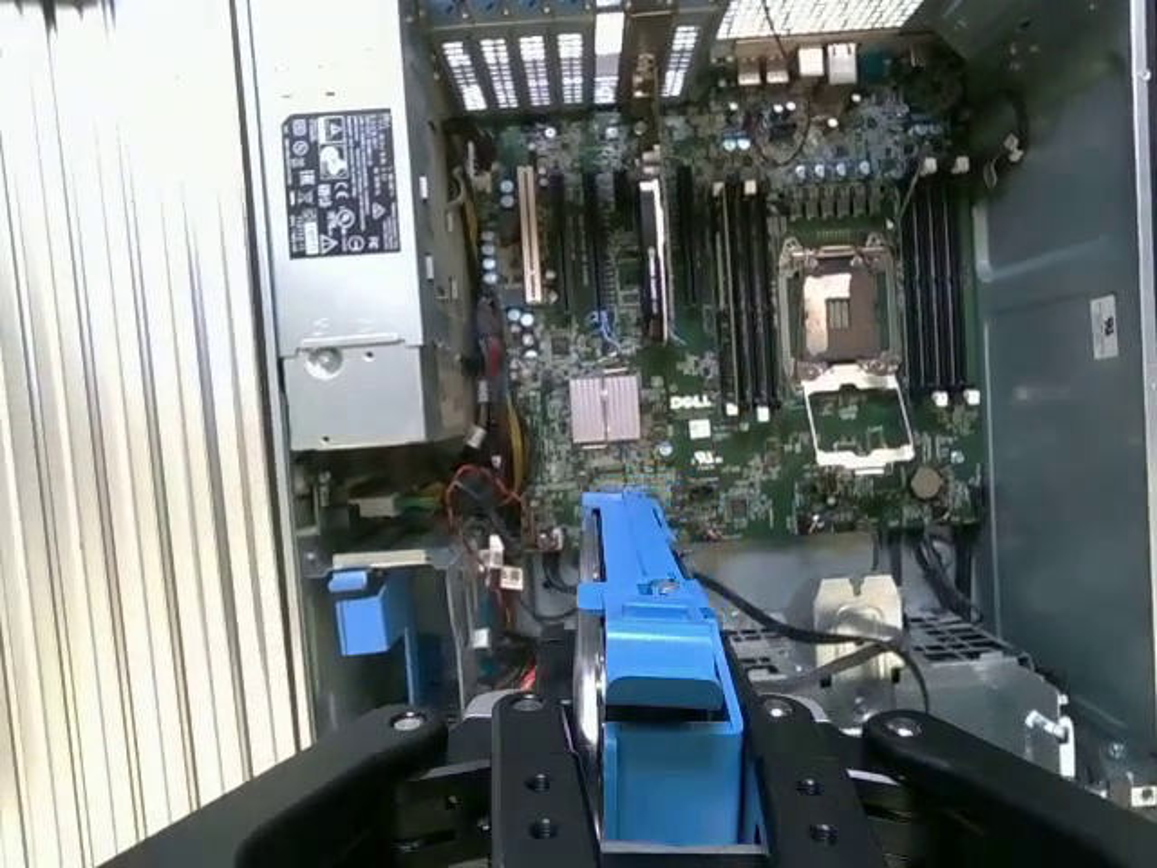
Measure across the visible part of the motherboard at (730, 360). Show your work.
Actual size ≈ 29.4 cm
Edges: (714, 89), (741, 537)
Apparent size = √((741 - 714)² + (537 - 89)²) = 449 px
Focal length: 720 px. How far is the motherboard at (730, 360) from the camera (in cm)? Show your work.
Depth = focal length × actual size / apparent size = 720 × 29.4 / 449 = 47.1 cm
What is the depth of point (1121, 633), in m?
0.359
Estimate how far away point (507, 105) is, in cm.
45.3
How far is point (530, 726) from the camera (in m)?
0.102
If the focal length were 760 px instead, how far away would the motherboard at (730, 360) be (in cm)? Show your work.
Depth = focal length × actual size / apparent size = 760 × 29.4 / 449 = 49.8 cm
